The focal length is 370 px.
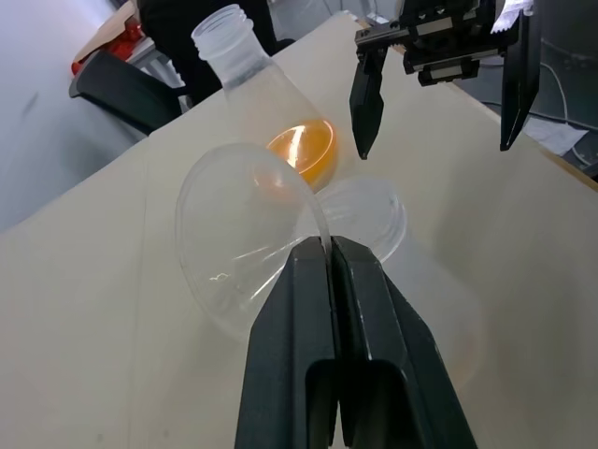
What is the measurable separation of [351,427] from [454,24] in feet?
0.71

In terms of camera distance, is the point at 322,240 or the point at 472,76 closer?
the point at 322,240

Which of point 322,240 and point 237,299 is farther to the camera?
point 237,299

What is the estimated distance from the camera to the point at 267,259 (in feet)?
0.49

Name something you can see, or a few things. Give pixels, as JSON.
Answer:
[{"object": "funnel", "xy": [238, 229]}]

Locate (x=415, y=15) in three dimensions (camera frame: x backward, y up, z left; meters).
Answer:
(-0.208, 0.121, -0.067)

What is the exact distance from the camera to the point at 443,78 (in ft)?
0.78

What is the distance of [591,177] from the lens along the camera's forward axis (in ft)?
0.81

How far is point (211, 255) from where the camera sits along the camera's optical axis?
6.06 inches

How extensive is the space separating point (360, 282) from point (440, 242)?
209 mm

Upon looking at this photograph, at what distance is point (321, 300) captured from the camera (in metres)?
0.07

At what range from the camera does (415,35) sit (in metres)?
0.22

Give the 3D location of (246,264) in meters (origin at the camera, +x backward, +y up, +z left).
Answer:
(-0.151, -0.015, 0.021)

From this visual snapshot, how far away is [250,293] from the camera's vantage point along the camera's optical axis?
150 mm

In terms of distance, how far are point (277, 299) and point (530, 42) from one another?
0.21 meters

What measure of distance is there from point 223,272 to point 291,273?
0.08 m

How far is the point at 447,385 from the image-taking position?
59mm
